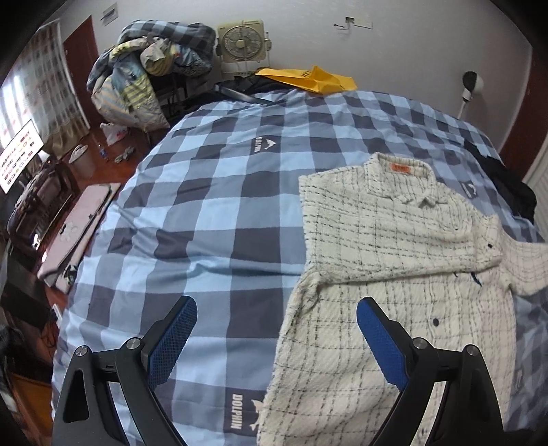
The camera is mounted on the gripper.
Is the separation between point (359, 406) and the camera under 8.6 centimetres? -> No.
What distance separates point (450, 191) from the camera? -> 40.4 centimetres.
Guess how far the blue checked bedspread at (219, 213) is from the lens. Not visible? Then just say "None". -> 38.7 centimetres.
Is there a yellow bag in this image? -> Yes.
